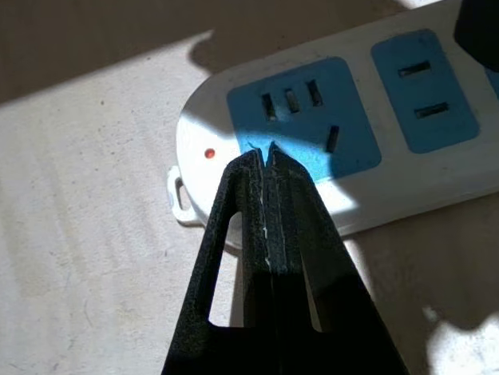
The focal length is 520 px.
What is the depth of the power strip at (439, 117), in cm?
14.2
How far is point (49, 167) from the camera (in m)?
0.189
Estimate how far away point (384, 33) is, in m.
0.142
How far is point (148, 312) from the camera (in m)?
0.163
